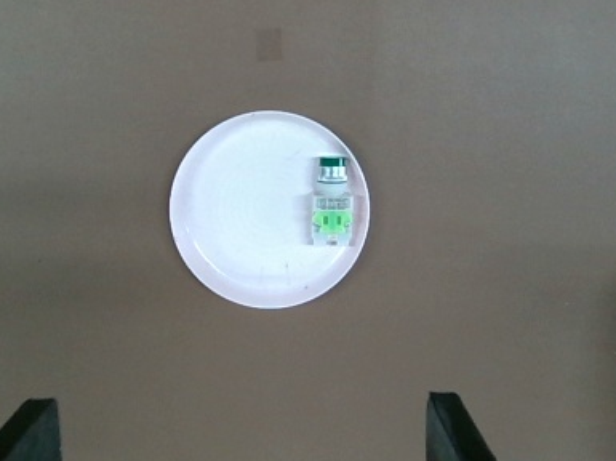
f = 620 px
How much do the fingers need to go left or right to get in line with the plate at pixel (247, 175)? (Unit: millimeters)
left: 27
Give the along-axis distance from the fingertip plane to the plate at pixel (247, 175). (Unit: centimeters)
42.1
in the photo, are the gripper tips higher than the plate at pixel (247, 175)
no
